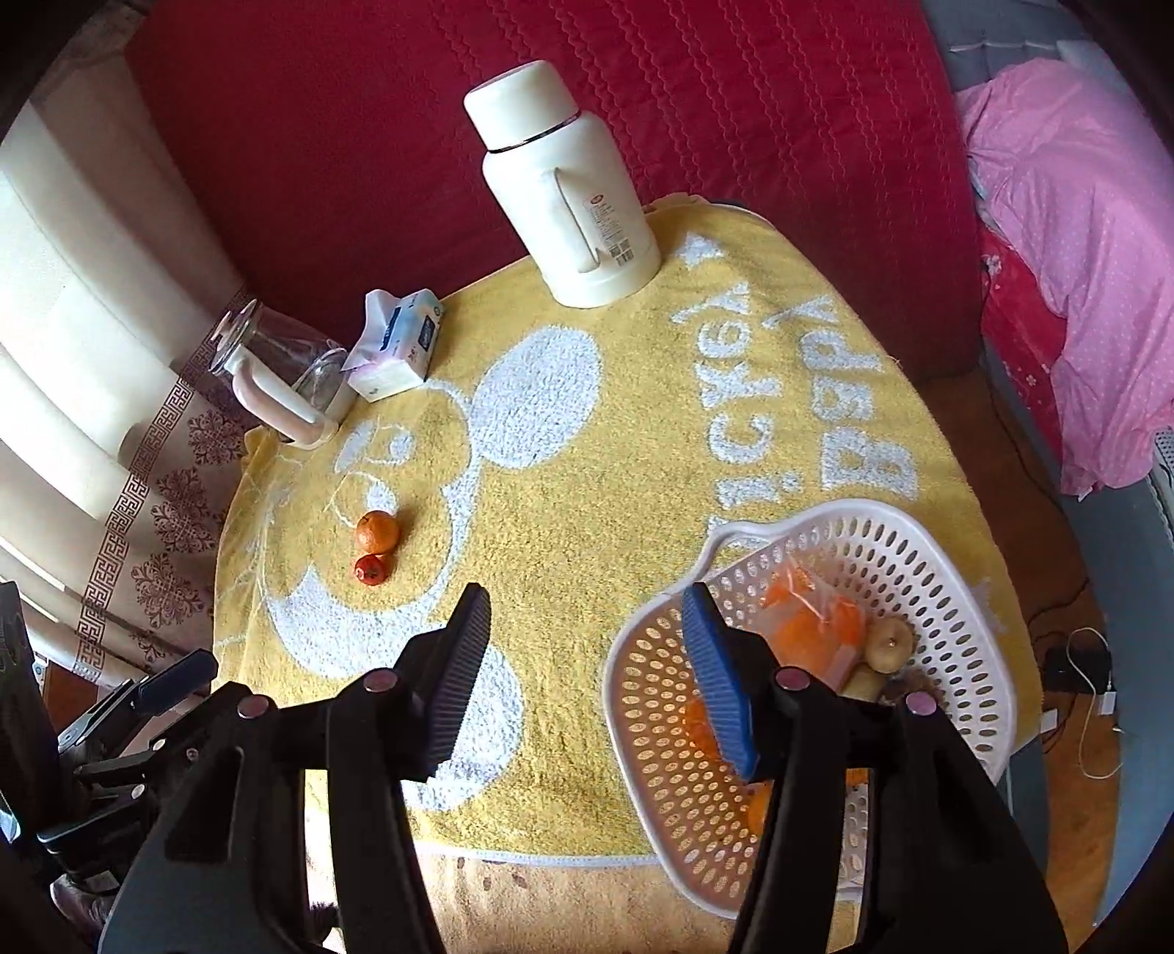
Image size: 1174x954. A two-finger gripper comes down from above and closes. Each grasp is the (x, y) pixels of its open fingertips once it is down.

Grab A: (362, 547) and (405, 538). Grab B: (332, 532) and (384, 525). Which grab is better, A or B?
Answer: A

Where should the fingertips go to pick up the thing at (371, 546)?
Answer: [[355, 541], [416, 531]]

